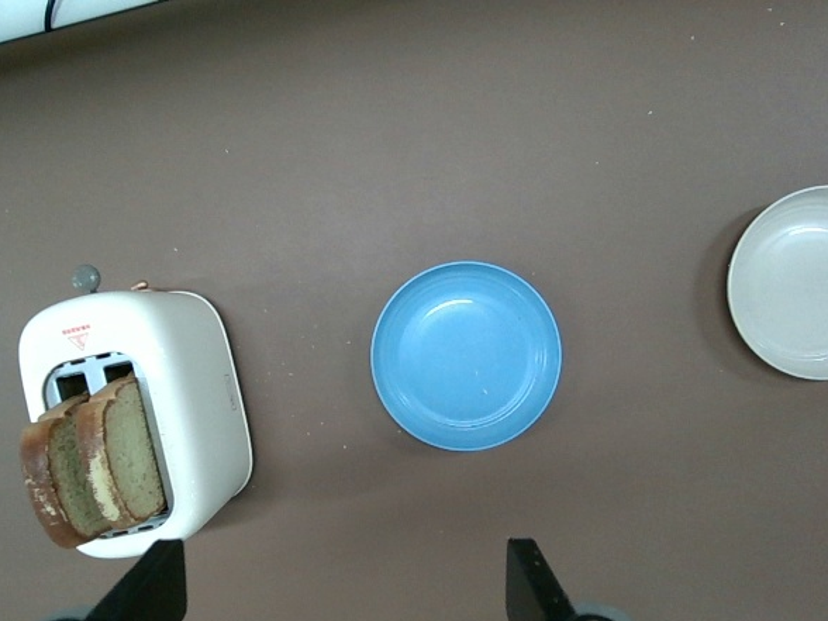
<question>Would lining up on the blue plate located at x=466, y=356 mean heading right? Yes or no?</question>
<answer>yes</answer>
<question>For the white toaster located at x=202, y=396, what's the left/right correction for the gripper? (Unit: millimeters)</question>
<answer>left: 152</answer>
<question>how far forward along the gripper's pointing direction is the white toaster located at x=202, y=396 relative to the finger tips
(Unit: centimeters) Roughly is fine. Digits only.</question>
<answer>32</answer>
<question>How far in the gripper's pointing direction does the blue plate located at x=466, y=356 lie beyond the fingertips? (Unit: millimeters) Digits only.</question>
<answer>426</answer>
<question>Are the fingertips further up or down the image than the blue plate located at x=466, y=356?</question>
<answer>down</answer>
